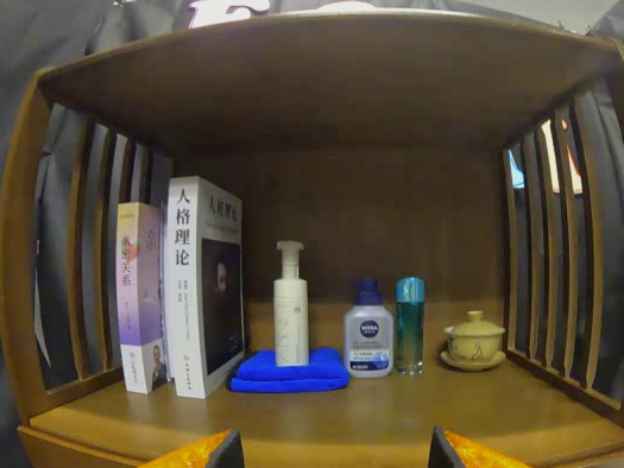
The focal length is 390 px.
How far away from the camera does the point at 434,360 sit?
524 mm

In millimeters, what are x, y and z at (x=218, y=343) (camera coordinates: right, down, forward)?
(-113, 145, 432)

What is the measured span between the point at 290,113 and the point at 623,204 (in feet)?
3.310

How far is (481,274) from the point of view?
560 mm

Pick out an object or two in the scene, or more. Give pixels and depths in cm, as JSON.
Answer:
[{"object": "small yellowish lidded cup", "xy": [474, 340], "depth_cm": 44.6}, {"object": "larger white book", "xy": [203, 285], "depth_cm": 40.9}, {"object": "slim teal bottle", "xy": [410, 323], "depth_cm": 46.9}, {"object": "folded blue cloth", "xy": [291, 371], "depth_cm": 41.2}, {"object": "bench", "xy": [338, 428], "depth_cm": 30.0}, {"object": "tall white pump bottle", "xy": [290, 305], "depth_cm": 47.8}]

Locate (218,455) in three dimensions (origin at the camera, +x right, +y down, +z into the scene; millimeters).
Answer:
(-36, 88, 114)

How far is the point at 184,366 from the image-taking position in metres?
0.377

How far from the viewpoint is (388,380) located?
439 mm

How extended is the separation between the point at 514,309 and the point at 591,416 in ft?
0.926

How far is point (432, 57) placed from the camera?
1.061ft

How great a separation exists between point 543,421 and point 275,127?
0.507 m

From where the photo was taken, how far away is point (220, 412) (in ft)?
1.102

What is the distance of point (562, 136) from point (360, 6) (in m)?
1.121

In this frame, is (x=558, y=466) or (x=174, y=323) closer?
(x=558, y=466)

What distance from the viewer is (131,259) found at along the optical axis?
1.289ft

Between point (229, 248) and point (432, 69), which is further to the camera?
point (229, 248)

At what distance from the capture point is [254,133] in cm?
53.9

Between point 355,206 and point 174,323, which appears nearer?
point 174,323
